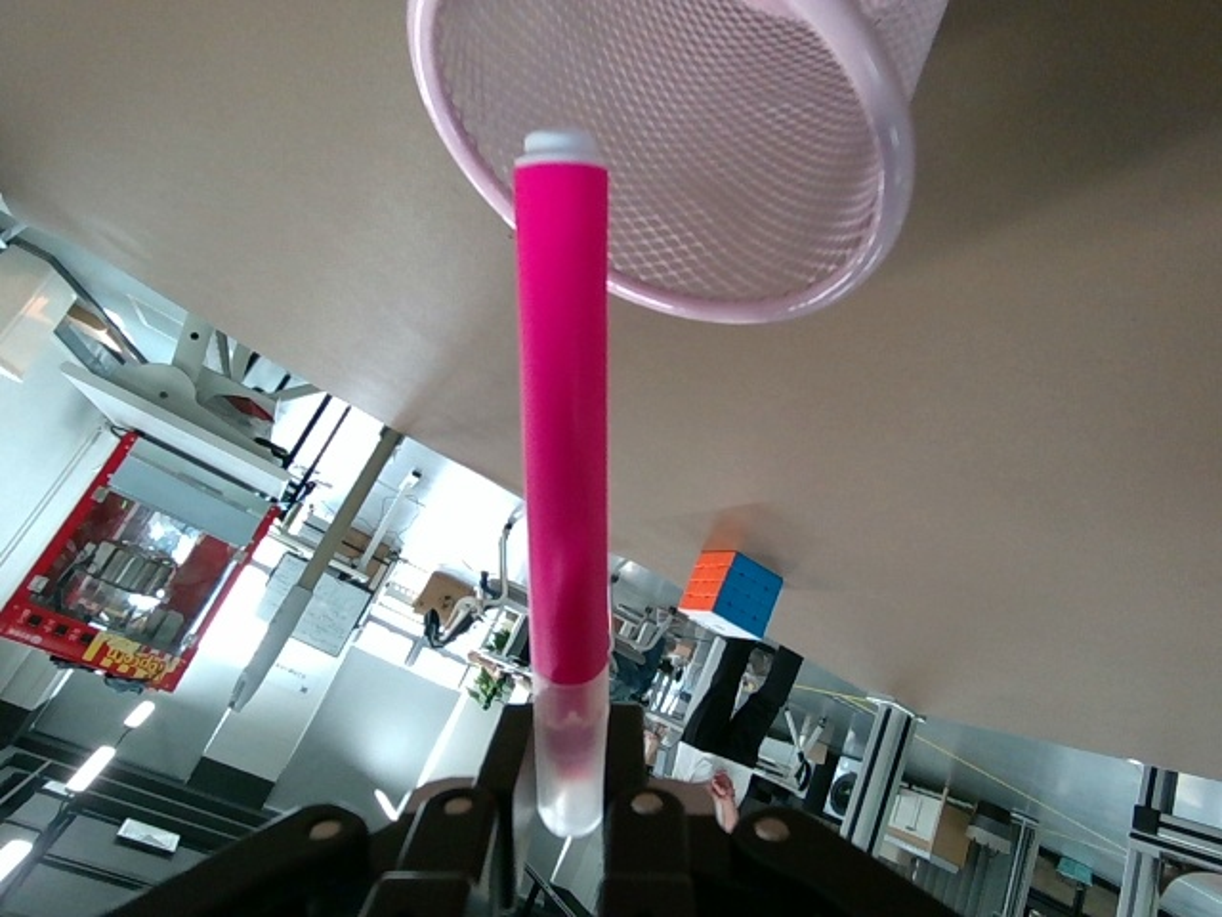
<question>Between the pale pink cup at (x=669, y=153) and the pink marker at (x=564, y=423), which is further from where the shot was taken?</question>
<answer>the pale pink cup</answer>
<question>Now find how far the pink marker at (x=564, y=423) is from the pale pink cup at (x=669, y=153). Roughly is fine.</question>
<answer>9 cm</answer>
